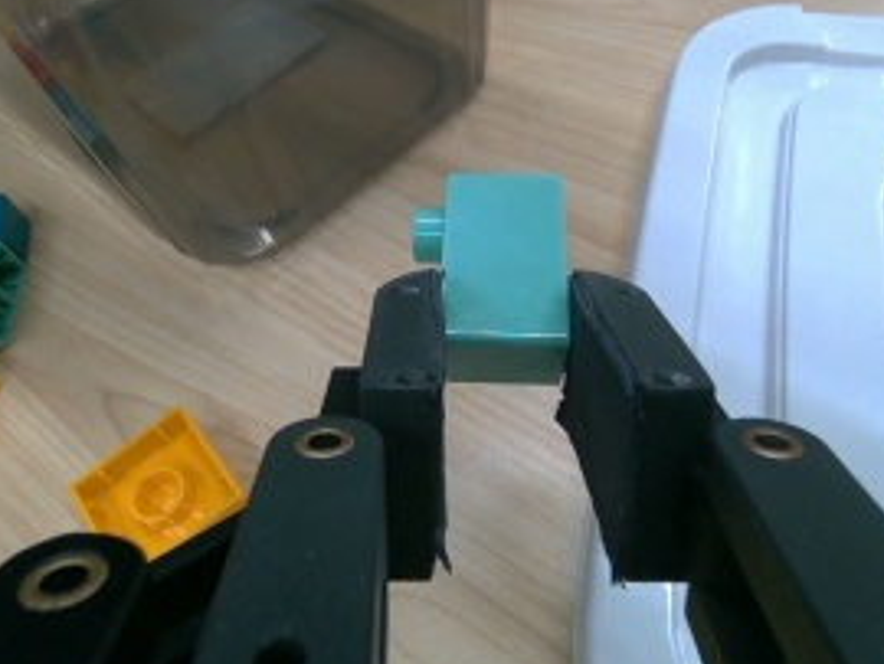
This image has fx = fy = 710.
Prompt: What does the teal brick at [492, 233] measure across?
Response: 18 mm.

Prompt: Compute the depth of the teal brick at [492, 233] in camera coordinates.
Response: 114 mm.

